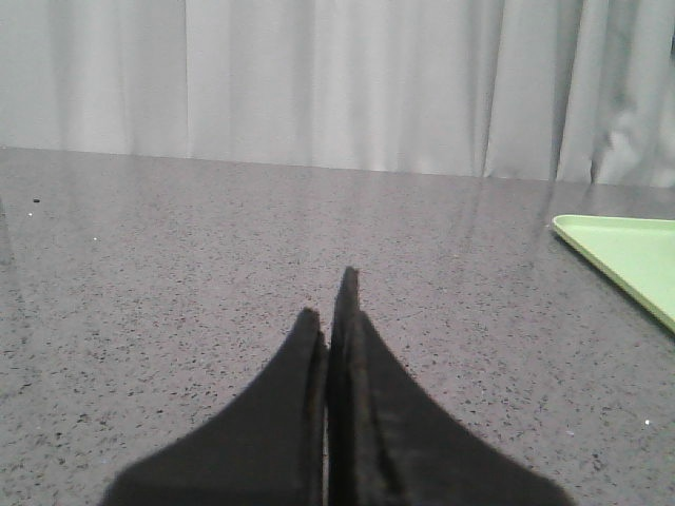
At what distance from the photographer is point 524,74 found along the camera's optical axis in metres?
0.711

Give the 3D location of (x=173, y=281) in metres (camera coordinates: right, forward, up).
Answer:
(-0.119, 0.374, -0.038)

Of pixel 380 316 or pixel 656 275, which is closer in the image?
pixel 380 316

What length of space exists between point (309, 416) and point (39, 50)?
80.0cm

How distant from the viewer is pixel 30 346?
28.8cm

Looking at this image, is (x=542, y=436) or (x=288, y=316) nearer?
(x=542, y=436)

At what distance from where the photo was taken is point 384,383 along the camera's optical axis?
3.33 inches

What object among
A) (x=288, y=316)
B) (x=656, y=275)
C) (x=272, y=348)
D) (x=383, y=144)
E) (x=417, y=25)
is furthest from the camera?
(x=383, y=144)

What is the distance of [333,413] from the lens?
0.329ft

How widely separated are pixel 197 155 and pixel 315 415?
71.4cm

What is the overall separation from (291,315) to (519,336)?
14.6 centimetres

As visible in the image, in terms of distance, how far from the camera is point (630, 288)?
1.282 feet

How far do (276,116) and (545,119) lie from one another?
0.381m

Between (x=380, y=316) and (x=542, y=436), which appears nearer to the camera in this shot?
(x=542, y=436)

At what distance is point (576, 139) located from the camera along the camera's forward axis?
2.462 feet

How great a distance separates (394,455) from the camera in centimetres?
6.4

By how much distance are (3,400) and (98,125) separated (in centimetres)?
57.8

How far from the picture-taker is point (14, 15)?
69.8cm

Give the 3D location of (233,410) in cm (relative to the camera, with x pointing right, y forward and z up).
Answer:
(-1.5, 7.6, -2.6)

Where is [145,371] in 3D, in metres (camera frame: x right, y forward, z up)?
(-0.101, 0.273, -0.075)

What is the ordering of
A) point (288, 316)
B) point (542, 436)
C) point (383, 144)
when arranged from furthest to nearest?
point (383, 144)
point (288, 316)
point (542, 436)

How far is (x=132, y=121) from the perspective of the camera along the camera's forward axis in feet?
2.431

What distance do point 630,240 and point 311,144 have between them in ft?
1.400
